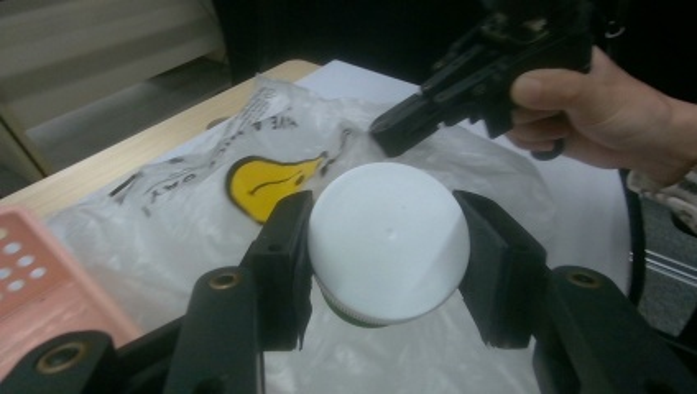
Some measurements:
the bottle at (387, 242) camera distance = 8 cm
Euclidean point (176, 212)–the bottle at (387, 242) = 30 cm
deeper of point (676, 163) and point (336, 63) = point (336, 63)
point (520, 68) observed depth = 20 cm
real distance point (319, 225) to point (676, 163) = 27 cm
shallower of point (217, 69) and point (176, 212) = point (176, 212)
